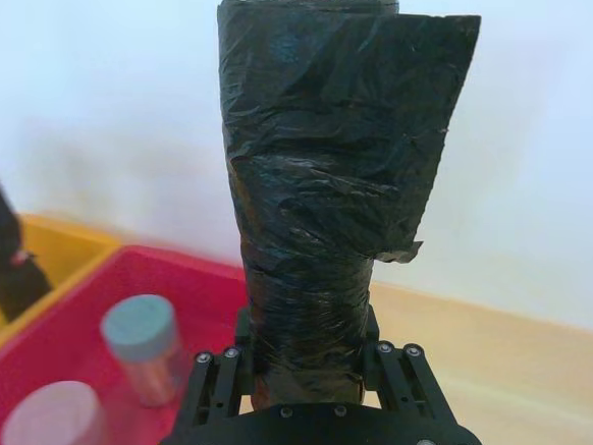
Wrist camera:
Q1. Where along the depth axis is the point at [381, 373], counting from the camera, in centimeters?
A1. 14.0 centimeters

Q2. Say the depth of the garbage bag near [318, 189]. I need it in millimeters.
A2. 94 millimeters

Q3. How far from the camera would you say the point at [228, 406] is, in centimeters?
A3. 12.3 centimeters

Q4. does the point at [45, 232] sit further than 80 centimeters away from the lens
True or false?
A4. false

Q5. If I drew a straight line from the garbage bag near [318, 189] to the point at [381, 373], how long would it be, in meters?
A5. 0.080 meters

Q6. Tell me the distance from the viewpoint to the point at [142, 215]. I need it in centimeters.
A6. 40.1 centimeters

